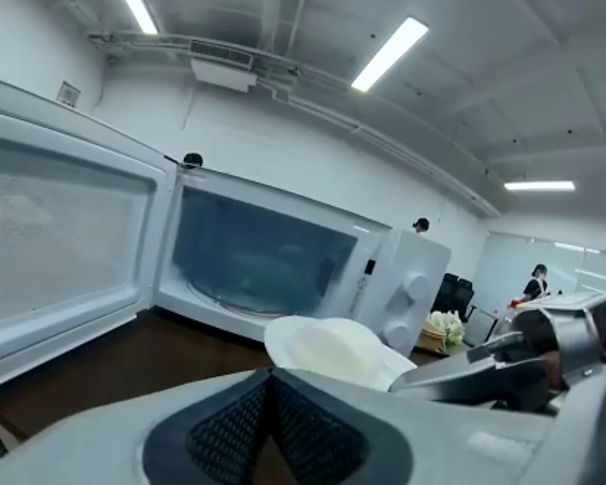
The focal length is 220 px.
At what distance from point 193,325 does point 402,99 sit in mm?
4362

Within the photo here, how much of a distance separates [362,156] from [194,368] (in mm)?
4088

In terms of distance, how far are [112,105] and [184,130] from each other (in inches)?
61.48

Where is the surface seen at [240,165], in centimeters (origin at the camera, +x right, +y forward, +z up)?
(-98.6, 342.2, 126.4)

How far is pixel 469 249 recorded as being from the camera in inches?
174.35

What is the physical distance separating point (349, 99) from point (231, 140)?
2.008m

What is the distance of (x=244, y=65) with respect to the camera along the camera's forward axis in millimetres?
2666

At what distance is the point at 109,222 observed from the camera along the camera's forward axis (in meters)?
0.204

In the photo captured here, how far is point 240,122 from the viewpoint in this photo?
3351 mm

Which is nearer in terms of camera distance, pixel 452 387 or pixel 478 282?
pixel 452 387

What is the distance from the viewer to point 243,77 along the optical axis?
9.393 feet

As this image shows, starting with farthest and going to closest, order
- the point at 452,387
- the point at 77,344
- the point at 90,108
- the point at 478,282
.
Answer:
the point at 478,282, the point at 90,108, the point at 77,344, the point at 452,387

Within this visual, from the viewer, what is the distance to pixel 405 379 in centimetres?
14.3

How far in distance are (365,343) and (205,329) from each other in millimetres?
276

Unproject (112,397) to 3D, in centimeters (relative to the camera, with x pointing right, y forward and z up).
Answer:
(-18.5, 14.1, -15.2)

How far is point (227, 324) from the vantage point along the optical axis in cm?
32.9

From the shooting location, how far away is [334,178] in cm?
373.0

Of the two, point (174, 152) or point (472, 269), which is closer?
point (174, 152)

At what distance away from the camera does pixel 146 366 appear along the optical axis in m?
0.204

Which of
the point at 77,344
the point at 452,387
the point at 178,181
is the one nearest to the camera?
the point at 452,387

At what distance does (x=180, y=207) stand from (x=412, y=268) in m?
0.369

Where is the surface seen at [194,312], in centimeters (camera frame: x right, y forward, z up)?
(-17.4, 32.2, -11.3)

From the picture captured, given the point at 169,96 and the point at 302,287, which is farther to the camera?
the point at 169,96
